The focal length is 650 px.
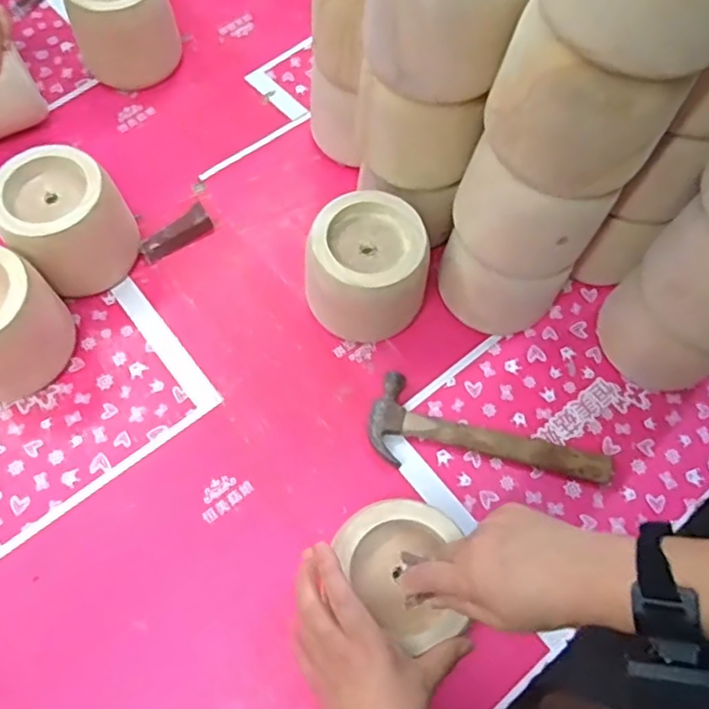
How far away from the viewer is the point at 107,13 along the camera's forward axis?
32.20 inches

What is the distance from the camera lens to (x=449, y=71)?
531 millimetres

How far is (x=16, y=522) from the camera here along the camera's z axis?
67.4 centimetres

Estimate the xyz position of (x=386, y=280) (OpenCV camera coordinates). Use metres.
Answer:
(0.033, -0.077, 0.660)

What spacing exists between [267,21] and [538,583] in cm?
90.2

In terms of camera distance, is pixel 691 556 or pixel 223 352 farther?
pixel 223 352

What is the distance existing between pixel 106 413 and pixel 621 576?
0.549 metres

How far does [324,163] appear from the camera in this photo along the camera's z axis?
86.8cm

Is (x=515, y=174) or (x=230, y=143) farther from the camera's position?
(x=230, y=143)

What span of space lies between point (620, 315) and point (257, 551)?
0.462 m

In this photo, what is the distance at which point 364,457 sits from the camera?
28.28 inches

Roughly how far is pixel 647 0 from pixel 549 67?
8.4 cm

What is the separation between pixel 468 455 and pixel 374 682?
296 mm

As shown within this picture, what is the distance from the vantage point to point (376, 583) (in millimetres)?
562

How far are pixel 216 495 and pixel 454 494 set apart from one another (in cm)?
25.5

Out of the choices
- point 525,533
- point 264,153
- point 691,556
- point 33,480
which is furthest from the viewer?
point 264,153

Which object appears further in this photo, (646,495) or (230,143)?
(230,143)

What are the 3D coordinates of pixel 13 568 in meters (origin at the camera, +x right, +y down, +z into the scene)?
(-0.344, 0.214, 0.655)

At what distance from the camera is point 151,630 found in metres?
0.633

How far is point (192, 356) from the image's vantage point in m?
0.755

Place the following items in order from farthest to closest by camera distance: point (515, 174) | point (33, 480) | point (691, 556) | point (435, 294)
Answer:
point (435, 294), point (33, 480), point (515, 174), point (691, 556)

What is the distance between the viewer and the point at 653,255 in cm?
62.4

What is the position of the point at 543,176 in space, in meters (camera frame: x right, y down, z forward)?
(0.152, -0.145, 0.521)
